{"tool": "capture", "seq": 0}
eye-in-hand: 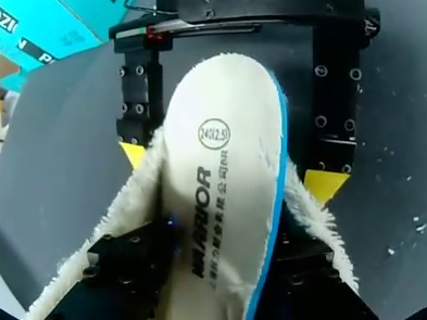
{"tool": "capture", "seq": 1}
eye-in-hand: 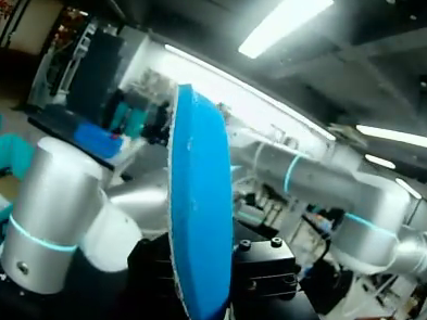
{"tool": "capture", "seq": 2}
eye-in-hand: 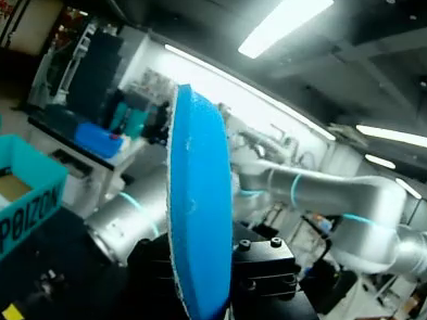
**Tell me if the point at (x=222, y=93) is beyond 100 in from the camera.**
yes

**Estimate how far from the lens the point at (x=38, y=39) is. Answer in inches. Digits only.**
107.9

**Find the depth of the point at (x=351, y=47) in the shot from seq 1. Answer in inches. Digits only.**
82.1

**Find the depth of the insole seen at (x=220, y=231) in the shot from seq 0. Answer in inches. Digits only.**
3.5

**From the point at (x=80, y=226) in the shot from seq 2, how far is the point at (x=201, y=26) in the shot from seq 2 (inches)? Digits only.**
168.6

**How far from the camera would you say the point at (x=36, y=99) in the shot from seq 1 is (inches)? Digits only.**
126.8

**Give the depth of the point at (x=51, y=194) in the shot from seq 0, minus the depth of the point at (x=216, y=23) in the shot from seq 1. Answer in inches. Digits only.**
-130.8

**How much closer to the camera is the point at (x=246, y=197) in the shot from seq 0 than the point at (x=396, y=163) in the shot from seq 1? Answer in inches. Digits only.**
183.9

